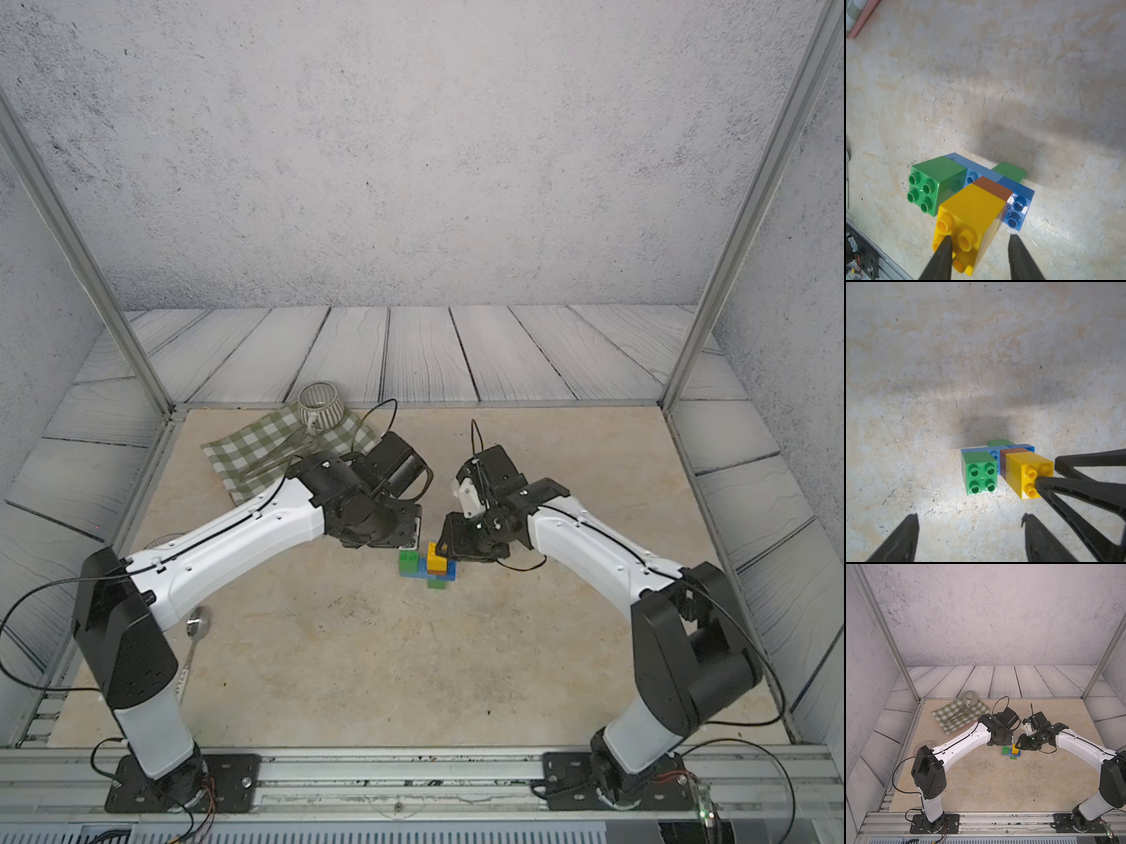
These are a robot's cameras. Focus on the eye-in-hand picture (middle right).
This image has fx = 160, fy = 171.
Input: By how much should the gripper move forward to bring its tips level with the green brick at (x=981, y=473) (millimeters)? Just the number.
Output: 57
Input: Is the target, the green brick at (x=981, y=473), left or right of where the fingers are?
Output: right
